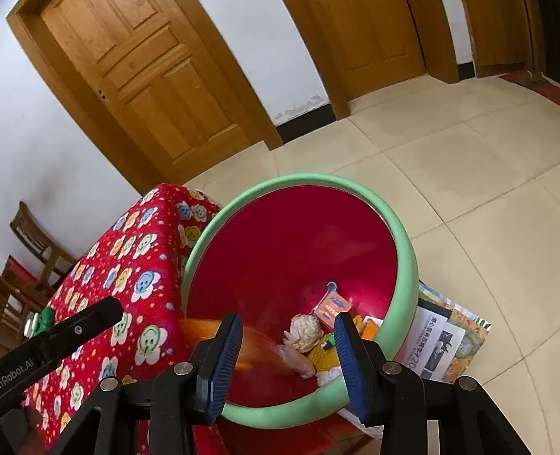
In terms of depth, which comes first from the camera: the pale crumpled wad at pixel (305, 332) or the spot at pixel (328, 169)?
the pale crumpled wad at pixel (305, 332)
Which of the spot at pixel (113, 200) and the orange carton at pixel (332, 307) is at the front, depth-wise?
the orange carton at pixel (332, 307)
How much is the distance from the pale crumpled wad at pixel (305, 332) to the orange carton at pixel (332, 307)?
about 59 mm
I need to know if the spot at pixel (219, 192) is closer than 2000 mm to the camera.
yes
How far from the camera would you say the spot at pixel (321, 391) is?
about 128 mm
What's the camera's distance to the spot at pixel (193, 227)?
about 422 mm
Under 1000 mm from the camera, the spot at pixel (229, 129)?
no
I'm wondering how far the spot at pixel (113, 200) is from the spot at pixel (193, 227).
about 1551 mm
